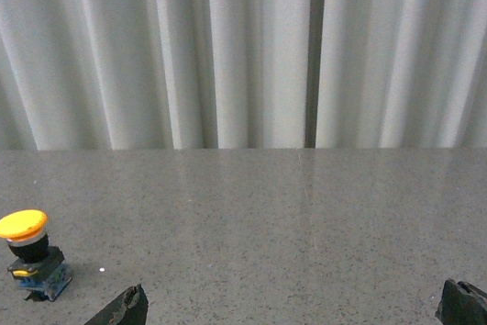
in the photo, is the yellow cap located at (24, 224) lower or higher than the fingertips higher
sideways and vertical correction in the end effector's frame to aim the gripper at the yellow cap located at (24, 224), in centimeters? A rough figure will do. left: 20 cm and down: 9 cm
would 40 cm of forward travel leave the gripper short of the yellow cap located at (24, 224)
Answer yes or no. no
